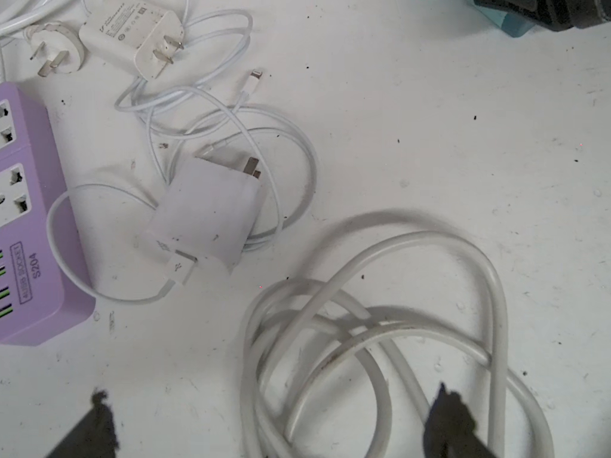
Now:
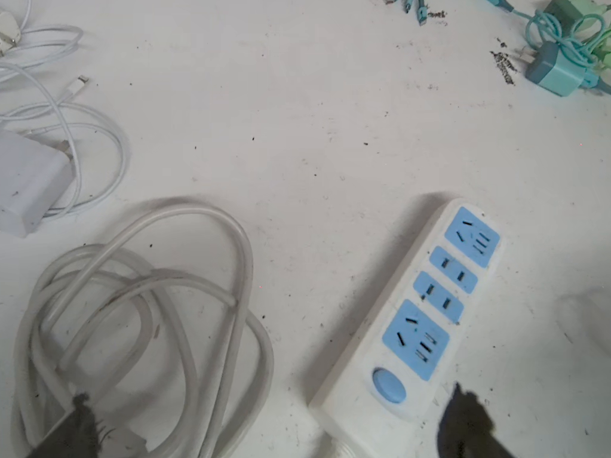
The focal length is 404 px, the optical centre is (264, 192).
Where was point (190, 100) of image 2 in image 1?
[383, 76]
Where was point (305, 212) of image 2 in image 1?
[568, 219]
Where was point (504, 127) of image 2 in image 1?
out of view
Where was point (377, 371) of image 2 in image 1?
out of view
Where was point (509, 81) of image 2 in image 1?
out of view
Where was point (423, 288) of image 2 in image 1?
out of view
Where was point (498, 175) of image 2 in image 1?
out of view
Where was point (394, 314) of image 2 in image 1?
out of view
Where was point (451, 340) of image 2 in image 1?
out of view
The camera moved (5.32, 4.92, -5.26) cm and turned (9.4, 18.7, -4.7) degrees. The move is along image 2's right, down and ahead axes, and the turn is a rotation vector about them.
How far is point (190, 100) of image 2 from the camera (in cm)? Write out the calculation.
Match in image 1: (383, 76)
Lens distortion: small, but non-square pixels can throw off triangulation
Estimated depth ≈ 33.9 cm
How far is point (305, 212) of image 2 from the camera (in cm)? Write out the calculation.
Match in image 1: (568, 219)
Lens distortion: small
Corrected for the turn = (568, 219) rotated by (-9.4, -18.7, 4.7) degrees = (397, 294)
Disparity in x = 397 - 305 = 92 px
Pixels from centre = 397 - 264 = 133 px
Depth = (focal length · move right - pixels from centre · move ahead) / disparity = (404 · 5.32 - 133 · (-5.26)) / 92 = (2149.28 - (-699.58)) / 92 = 2848.86 / 92 = 31.0 cm
